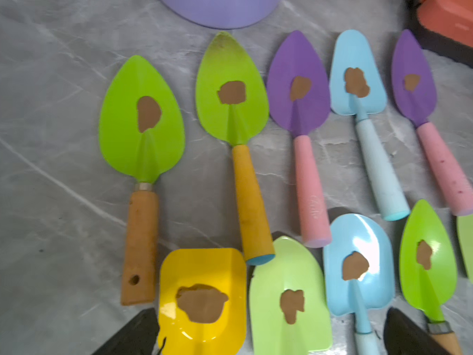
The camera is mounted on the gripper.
**Which horizontal way, in image terms, does the yellow trowel at (204, 332) need to be moved to align with the gripper?
Options: left | right**
right

**If the light green trowel at (289, 304) stays put, which way does the yellow trowel at (204, 332) go to reach it, right or left?
Options: left | right**
right

**Measured against the light green trowel at (289, 304), does the brown soil blob sit left or right in the frame?
Options: left | right**
left

